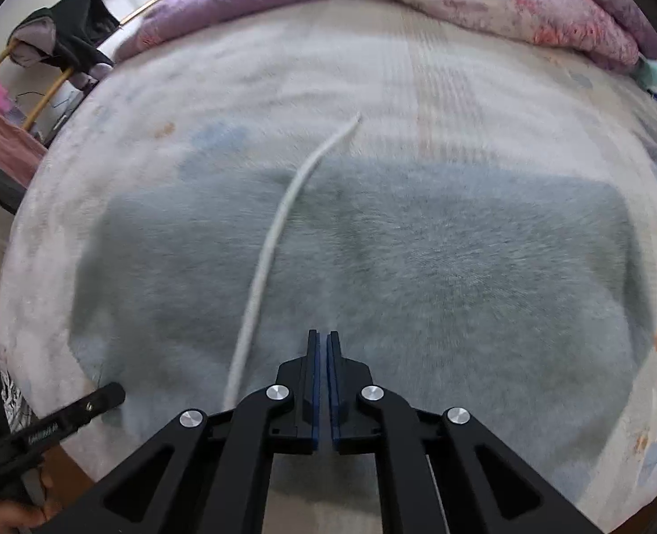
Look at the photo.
Along the camera's viewing axis, the point at (284, 408) is 3.0 inches out.
Straight-line distance, the point at (242, 80) to the point at (413, 151): 9.7 inches.
Between the point at (353, 225) and the point at (413, 151), the lens is nearest to the point at (353, 225).
Of the two, the point at (333, 137) and the point at (242, 80), the farther is the point at (242, 80).
The distance of the point at (215, 299) from the point at (432, 206) is about 6.1 inches.
The scene depth at the point at (215, 299) is 6.5 inches.
distance from the point at (333, 137) to the point at (353, 225) is roughly 3.7 inches
Seen from the camera, the point at (432, 206) lies at a depth of 6.9 inches.
